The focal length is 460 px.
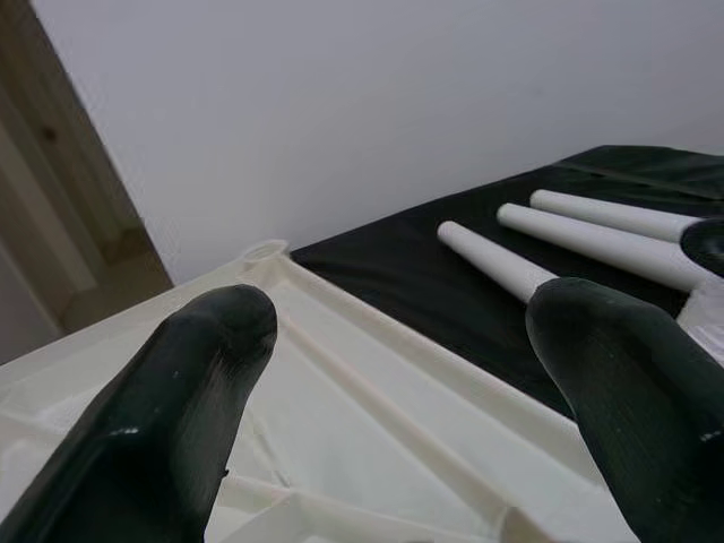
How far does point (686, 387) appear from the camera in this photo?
61 millimetres

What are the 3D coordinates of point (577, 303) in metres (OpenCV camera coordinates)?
(0.039, 0.006, 0.085)

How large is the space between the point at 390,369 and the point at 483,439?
0.088 m

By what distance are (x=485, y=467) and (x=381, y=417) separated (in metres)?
0.068

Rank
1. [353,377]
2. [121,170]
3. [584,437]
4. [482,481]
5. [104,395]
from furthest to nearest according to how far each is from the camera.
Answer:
[121,170], [353,377], [482,481], [584,437], [104,395]

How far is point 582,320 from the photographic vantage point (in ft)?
0.272

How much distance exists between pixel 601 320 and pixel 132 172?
51.5 cm

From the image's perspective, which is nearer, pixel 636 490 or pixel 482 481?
pixel 636 490

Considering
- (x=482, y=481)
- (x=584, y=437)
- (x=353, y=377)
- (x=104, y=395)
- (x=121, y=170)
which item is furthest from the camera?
(x=121, y=170)

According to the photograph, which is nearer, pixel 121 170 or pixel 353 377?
pixel 353 377

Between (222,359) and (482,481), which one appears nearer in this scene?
(222,359)

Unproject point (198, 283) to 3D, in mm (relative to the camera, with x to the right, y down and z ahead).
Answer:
(-191, 14, 524)

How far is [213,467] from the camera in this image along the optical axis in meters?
0.072

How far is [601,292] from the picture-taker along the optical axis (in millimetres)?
84

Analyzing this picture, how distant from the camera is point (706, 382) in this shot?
0.061 metres

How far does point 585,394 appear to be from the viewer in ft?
0.274

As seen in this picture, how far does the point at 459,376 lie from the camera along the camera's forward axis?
0.877ft

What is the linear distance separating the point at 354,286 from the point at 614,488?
0.383 m

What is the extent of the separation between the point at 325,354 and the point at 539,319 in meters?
0.247

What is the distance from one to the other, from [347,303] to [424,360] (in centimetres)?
10.8

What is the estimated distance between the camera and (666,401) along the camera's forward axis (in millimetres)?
63

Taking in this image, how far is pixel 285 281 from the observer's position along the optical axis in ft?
1.773

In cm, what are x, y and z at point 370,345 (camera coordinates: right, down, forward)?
(0.3, 5.6, 34.4)
